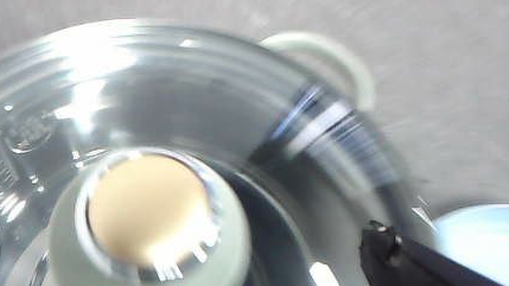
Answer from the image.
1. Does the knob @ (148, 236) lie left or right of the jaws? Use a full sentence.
For alignment with the knob @ (148, 236), the direction of travel is left.
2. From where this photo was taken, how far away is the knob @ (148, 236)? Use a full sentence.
From the lens, the knob @ (148, 236) is about 16.9 centimetres away.
